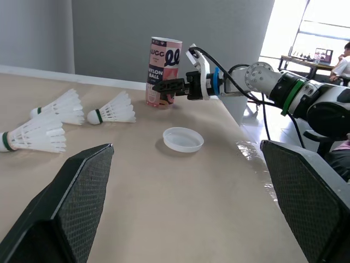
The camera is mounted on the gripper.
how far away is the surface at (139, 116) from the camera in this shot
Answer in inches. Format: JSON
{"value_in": 16.9}

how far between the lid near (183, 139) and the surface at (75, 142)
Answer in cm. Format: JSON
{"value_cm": 16.9}

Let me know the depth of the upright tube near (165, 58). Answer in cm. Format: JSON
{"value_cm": 45.4}

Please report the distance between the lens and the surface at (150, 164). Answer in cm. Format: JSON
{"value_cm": 29.3}

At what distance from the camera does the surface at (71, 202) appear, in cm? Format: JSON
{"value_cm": 6.2}

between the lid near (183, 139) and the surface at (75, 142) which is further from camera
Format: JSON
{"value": "lid near (183, 139)"}

